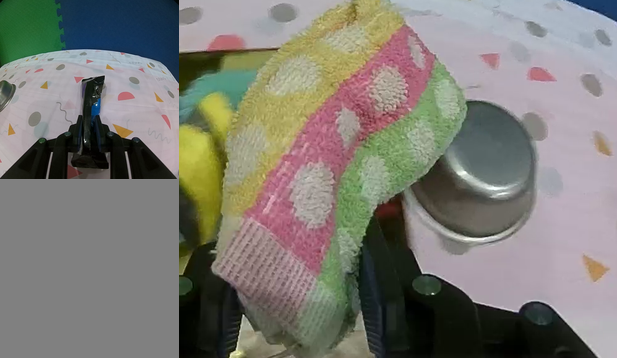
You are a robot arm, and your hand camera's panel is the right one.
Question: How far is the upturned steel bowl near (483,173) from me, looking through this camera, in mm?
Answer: 278 millimetres.

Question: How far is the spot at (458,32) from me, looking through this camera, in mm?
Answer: 405 millimetres.

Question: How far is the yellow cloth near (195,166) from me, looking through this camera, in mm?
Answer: 185 millimetres.

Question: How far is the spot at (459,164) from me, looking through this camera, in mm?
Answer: 276 millimetres.

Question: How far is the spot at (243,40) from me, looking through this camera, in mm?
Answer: 328 millimetres.

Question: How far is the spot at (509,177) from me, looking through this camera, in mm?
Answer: 283 millimetres.

